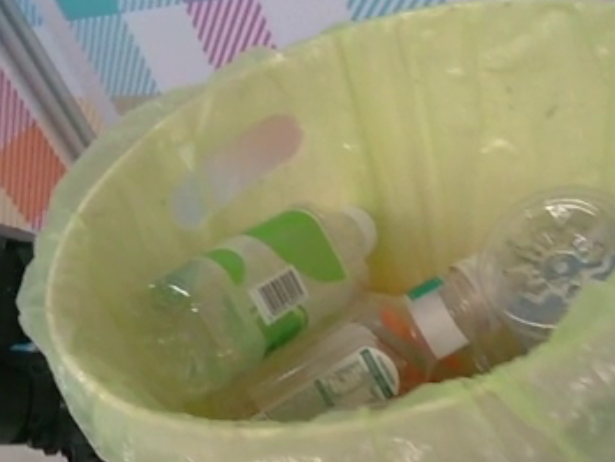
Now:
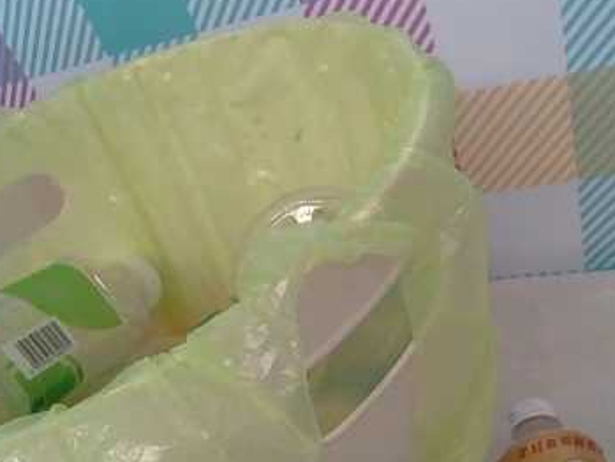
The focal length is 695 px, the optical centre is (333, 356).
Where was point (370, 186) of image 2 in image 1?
out of view
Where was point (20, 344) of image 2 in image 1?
[263, 290]
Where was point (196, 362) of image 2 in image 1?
[511, 400]
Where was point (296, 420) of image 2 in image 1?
out of view
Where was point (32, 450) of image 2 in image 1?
[350, 452]
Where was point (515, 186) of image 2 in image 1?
out of view
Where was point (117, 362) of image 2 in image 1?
[336, 315]
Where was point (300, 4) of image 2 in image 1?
out of view
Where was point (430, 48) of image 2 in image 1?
out of view
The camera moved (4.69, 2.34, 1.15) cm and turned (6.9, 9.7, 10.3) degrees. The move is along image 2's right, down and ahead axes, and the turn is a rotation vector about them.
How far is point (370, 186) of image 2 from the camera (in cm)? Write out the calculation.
Same point in image 1: out of view, so can't triangulate
Depth ≈ 18.6 cm
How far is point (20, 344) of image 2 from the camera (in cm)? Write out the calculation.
Same point in image 1: (263, 290)
Lens distortion: small
Corrected for the turn = (263, 290) rotated by (-6.9, -9.7, -10.3) degrees = (138, 398)
Disparity in x = 138 − 20 = 118 px
Pixels from centre = 138 − 333 = -195 px
Depth = (focal length × move right − pixels from centre × move ahead) ÷ disparity = (695 × 4.69 − (-195) × 1.15) ÷ 118 = (3259.55 − (-224.25)) ÷ 118 = 3483.8 ÷ 118 = 29.5 cm
